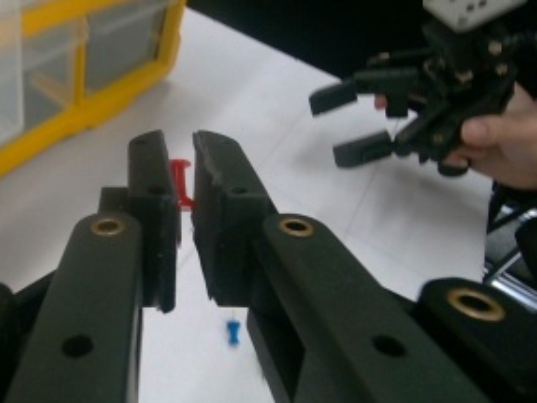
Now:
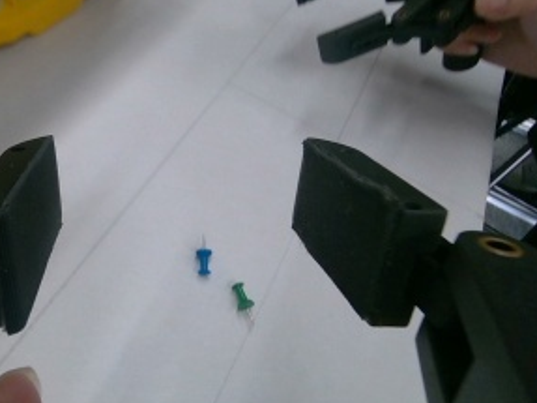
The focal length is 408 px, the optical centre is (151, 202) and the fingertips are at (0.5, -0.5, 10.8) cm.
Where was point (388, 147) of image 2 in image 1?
[392, 241]
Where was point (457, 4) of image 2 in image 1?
[447, 131]
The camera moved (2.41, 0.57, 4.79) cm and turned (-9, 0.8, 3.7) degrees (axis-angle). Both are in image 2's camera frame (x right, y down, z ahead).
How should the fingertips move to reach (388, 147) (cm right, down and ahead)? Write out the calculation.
Match in image 1: (392, 241)
Lens distortion: small, but the shift is too small to rely on once the turn is undone
Depth by eye: about 30.4 cm
Right of the camera: about 17.8 cm
Down from the camera: about -4.2 cm
Offset = (right, down, depth) - fingertips = (17.8, -4.2, 30.4) - (0.5, -0.5, 10.8) = (17.3, -3.7, 19.6) cm
Would closing now pinch that exact spot? no
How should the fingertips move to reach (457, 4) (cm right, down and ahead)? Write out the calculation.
Match in image 1: (447, 131)
Lens distortion: small
With the camera's turn undone = (447, 131) rotated by (9, -0.8, -3.7) degrees = (444, 44)
Shift in y = 44 - 4 = 40 px
Pixels from centre = 44 - 202 = -158 px
Depth = (focal length * move down - pixels from centre * move ahead) / shift = (408 * 0.57 - (-158) * 4.79) / 40 = (232.56 - (-756.82)) / 40 = 989.38 / 40 = 24.7 cm
Right of the camera: about 18.7 cm
Down from the camera: about -12.2 cm
Offset = (right, down, depth) - fingertips = (18.7, -12.2, 24.7) - (0.5, -0.5, 10.8) = (18.2, -11.7, 13.9) cm
Would closing now pinch that exact spot? no
